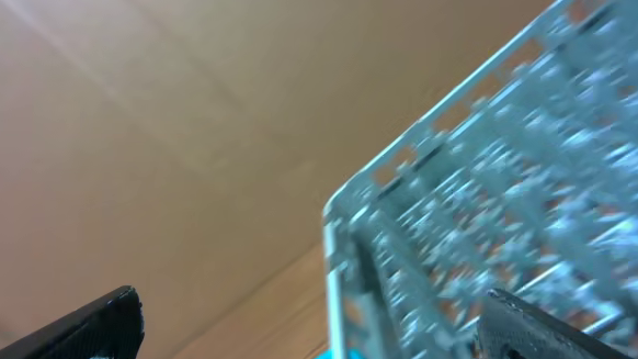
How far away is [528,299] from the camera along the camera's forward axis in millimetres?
268

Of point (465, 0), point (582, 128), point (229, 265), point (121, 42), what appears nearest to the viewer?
point (582, 128)

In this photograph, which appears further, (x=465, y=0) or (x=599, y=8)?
(x=465, y=0)

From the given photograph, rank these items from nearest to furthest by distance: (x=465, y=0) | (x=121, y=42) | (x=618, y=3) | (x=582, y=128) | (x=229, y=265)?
(x=582, y=128) < (x=618, y=3) < (x=465, y=0) < (x=121, y=42) < (x=229, y=265)

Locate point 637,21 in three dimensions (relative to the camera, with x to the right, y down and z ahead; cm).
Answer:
(32.5, -16.1, 36.8)

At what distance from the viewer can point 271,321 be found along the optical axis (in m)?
0.588

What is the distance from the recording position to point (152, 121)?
2.010 ft

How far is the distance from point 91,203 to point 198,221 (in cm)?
21.6

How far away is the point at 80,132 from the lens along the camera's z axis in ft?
2.055

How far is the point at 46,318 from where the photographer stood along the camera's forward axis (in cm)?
80.4

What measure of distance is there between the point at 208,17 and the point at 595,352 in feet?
1.976

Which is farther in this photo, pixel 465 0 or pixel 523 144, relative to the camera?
pixel 465 0

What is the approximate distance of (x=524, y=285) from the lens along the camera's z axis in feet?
0.930

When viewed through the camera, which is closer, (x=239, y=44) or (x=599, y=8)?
(x=599, y=8)

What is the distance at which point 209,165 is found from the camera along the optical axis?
639 mm

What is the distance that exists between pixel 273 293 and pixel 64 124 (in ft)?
1.607

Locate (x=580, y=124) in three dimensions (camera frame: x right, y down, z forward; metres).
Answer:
(0.260, -0.055, 0.357)

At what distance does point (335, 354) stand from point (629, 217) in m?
0.228

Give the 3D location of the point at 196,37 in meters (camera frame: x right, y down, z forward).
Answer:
(-0.195, -0.226, 0.558)

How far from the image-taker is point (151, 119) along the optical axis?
612mm

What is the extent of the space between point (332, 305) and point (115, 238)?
59.6cm

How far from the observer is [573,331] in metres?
0.070

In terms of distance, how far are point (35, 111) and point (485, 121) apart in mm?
734
